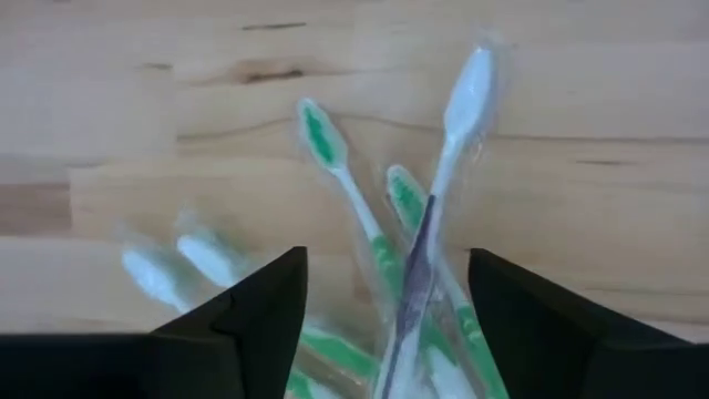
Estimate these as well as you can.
Operator: Is the target, the toothbrushes seen at 421,255, left or right of where the fingers are?
Robot: Easy: right.
Operator: How far does the TCP still need to travel forward to reach the level of the toothbrushes seen at 421,255 in mm? Roughly is fine.
Robot: Around 45 millimeters to go.
